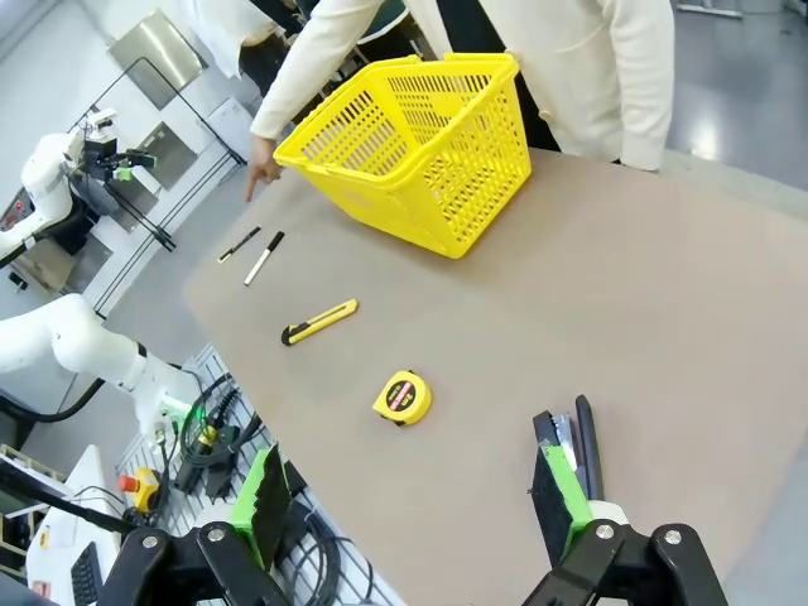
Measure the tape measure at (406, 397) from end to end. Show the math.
True size ≈ 5.8 cm
Edges: (392, 419), (420, 377)
Apparent size = √((420 − 392)² + (419 − 377)²) = 50 px
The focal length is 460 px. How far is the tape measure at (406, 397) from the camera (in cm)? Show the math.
Distance = focal length × true size ÷ apparent size = 460 × 5.8 ÷ 50 = 53.4 cm
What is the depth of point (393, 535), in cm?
45.0
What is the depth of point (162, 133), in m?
3.696
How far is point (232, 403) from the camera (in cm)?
93.7
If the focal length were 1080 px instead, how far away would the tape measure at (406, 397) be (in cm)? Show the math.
Distance = focal length × true size ÷ apparent size = 1080 × 5.8 ÷ 50 = 125.3 cm
